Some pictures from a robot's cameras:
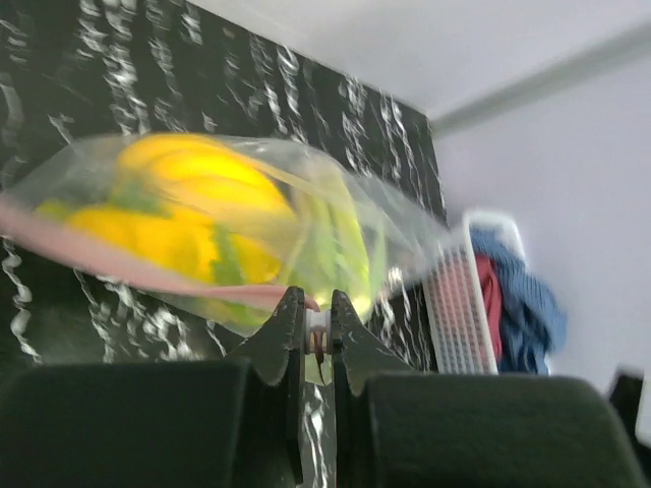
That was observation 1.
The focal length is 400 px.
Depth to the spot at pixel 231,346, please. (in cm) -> 36.1 cm
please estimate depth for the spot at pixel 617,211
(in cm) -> 64.0 cm
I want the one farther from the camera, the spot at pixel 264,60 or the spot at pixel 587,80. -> the spot at pixel 587,80
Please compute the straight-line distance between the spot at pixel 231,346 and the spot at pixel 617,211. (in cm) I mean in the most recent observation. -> 64.5 cm
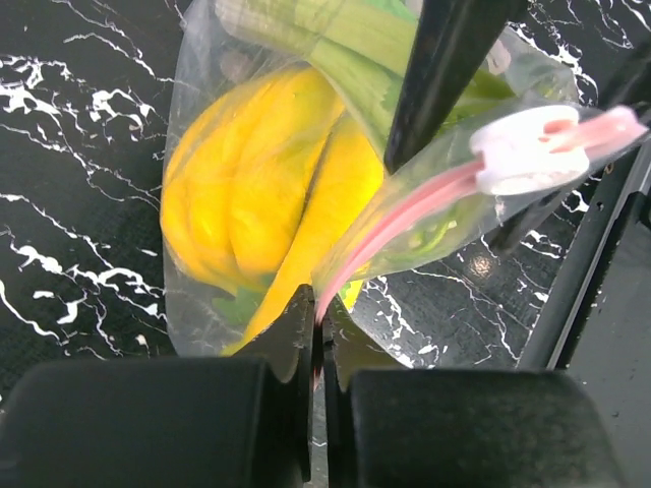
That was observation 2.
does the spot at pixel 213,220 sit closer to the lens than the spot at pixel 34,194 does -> yep
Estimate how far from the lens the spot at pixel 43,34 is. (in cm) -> 28.6 cm
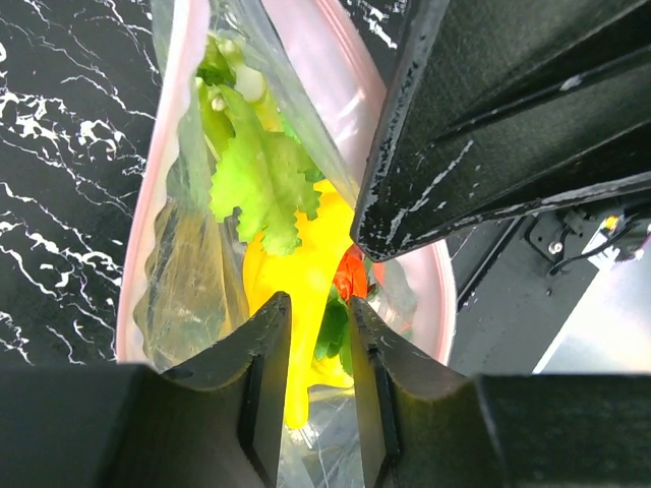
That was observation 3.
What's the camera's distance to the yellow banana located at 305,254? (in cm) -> 17.6 cm
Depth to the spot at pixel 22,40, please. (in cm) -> 38.9 cm
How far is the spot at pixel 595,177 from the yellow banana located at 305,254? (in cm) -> 11.8 cm
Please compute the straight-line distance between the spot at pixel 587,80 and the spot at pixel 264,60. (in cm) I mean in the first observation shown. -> 54.8 cm
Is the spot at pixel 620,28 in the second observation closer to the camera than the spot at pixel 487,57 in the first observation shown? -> yep
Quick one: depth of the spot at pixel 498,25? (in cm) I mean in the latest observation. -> 6.3 cm
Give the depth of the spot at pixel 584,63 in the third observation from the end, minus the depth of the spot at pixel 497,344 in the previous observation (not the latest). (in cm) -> 31.8 cm
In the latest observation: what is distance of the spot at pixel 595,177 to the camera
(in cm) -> 7.6 cm
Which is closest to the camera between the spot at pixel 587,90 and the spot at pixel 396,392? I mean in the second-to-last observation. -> the spot at pixel 396,392
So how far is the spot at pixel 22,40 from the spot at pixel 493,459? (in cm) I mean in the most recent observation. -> 52.5 cm
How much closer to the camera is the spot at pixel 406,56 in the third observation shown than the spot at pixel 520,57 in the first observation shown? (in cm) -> 57.2 cm
